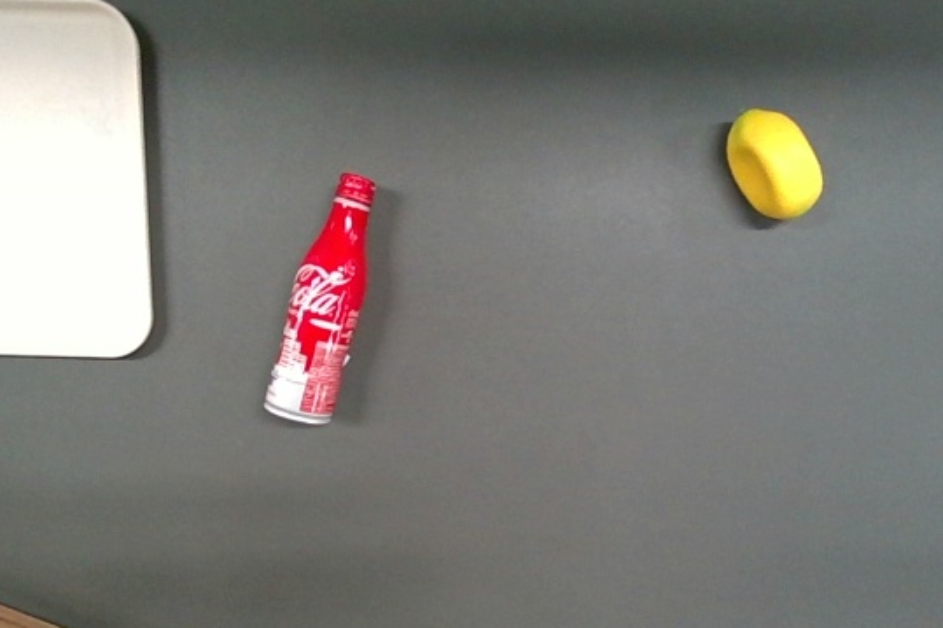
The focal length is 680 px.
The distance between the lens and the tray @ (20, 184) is 527 mm.
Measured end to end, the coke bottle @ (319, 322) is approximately 191 mm.
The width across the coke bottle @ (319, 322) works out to 53 mm.
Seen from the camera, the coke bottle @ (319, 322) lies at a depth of 499 mm.
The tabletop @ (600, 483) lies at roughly 569 mm from the camera.
